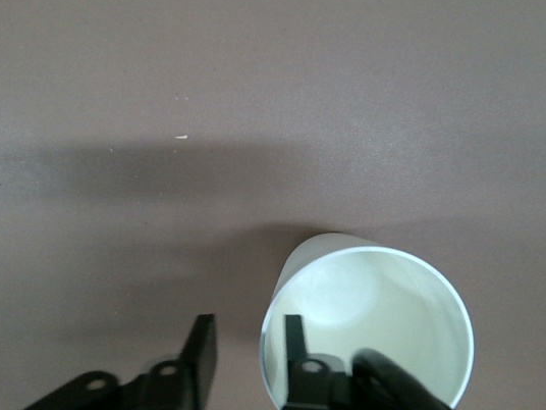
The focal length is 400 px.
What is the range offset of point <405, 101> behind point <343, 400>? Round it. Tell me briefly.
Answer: It's 10 centimeters deeper.
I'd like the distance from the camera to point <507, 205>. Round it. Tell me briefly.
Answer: The depth is 21 centimeters.
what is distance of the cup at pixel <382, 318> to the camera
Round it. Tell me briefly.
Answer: About 20 centimeters.
